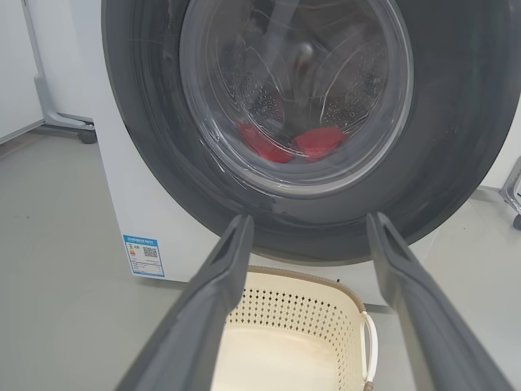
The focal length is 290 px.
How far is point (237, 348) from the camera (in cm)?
48.8
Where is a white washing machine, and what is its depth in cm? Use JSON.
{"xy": [303, 89], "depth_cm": 42.9}
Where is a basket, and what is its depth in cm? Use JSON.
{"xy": [292, 344], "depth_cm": 50.2}
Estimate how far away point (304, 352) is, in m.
0.49
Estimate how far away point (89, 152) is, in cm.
93.5
